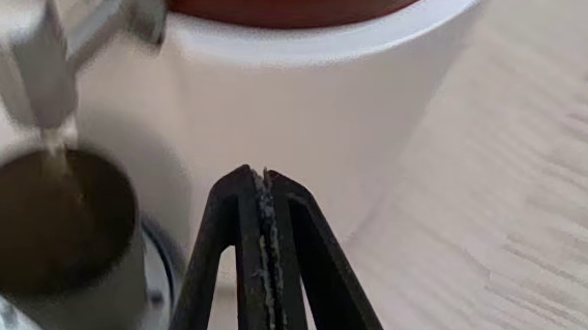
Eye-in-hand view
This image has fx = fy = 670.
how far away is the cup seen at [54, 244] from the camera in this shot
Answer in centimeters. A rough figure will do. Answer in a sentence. Seen from the camera, the cup seen at [54, 244] lies at a depth of 26 cm.
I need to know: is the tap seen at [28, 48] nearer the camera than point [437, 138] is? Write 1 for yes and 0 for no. 1
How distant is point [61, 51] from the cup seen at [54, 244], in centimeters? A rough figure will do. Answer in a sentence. The vector from the cup seen at [54, 244] to point [61, 51] has a length of 10 cm.
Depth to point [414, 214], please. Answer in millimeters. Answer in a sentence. Looking through the camera, point [414, 214] is about 475 mm away.
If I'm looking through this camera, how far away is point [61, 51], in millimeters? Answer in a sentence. The camera sees point [61, 51] at a depth of 198 mm.
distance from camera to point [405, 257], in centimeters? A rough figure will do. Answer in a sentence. The distance from the camera to point [405, 257] is 46 cm.
